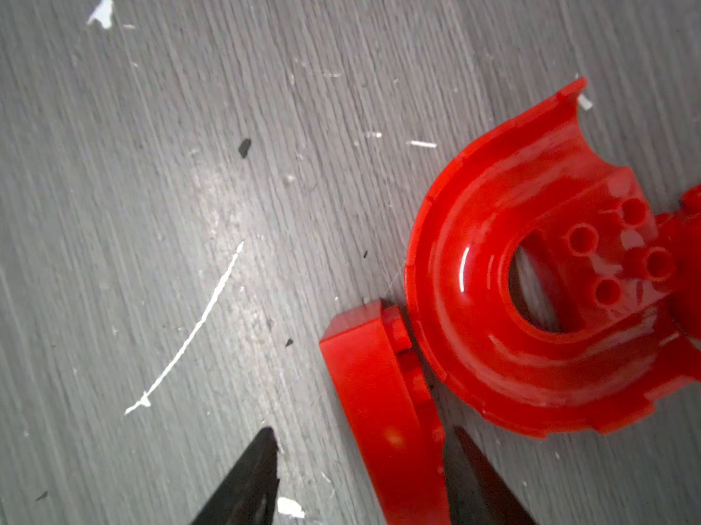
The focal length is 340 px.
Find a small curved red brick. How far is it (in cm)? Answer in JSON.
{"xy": [382, 417], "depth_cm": 9.4}
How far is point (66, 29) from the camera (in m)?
0.128
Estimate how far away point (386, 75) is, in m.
0.121
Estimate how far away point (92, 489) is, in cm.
13.5
